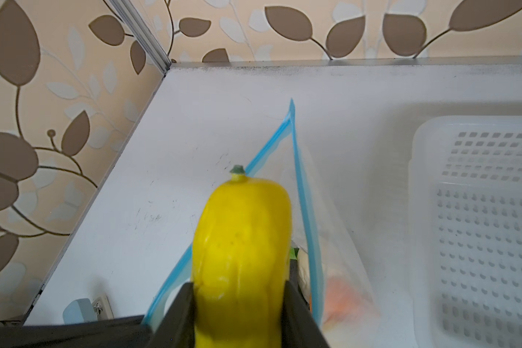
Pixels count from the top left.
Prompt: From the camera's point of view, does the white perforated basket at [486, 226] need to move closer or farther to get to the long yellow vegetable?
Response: Closer

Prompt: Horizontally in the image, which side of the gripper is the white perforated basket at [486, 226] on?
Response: Right

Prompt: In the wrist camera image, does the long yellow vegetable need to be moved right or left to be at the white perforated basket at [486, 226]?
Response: Right

